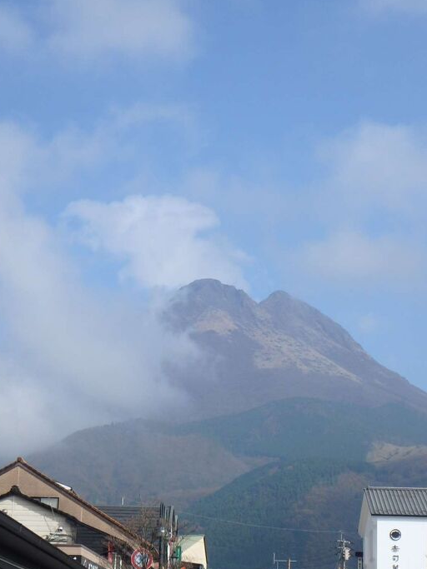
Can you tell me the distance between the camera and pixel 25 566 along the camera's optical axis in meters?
21.3

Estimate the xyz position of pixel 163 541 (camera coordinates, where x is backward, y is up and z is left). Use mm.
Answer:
(-36217, -9630, 1891)

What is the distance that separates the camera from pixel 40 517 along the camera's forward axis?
58.3 meters

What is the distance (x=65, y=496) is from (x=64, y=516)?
17.0ft

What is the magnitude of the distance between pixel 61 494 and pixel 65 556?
41740 mm

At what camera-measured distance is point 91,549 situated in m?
56.0

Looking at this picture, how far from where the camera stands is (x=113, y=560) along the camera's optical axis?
58.4 metres

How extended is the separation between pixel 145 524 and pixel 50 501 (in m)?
8.38

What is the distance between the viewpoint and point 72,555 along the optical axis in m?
51.4

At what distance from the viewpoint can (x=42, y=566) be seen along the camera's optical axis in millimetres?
22885

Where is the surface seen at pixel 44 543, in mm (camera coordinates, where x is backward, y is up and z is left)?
(-20365, -5456, 3550)

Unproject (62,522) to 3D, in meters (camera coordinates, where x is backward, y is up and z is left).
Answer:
(-58.68, -14.46, 9.12)

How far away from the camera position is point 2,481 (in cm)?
6424

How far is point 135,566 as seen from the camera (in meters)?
34.5

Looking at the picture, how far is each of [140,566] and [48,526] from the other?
23.5 meters

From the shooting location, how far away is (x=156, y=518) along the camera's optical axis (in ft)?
213

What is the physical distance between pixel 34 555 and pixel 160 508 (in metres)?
43.9
